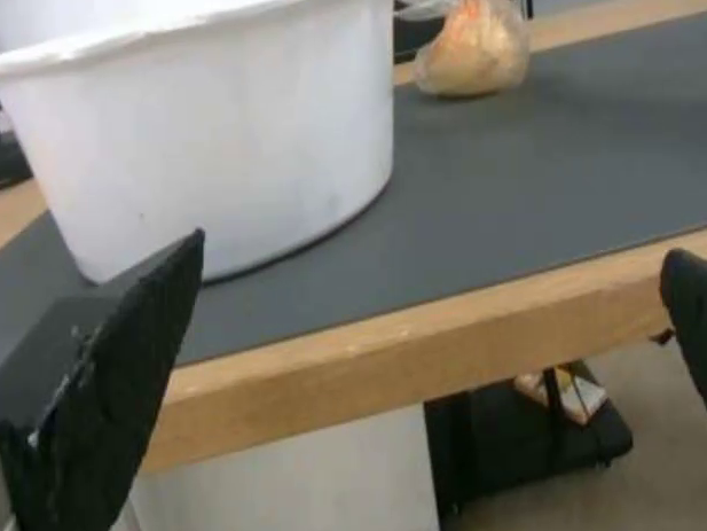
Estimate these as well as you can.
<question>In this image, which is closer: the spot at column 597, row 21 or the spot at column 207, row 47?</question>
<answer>The spot at column 207, row 47</answer>
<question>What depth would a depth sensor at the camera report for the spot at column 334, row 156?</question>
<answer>About 29 cm</answer>
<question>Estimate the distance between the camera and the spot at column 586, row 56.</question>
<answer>About 51 cm</answer>
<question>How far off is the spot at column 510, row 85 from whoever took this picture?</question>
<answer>About 47 cm</answer>
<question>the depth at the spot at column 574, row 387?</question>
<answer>About 122 cm</answer>
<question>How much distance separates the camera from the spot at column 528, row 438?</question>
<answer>About 120 cm</answer>
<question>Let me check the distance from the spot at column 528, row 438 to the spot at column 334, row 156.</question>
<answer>About 105 cm</answer>
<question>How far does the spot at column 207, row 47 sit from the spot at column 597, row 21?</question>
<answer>About 58 cm</answer>
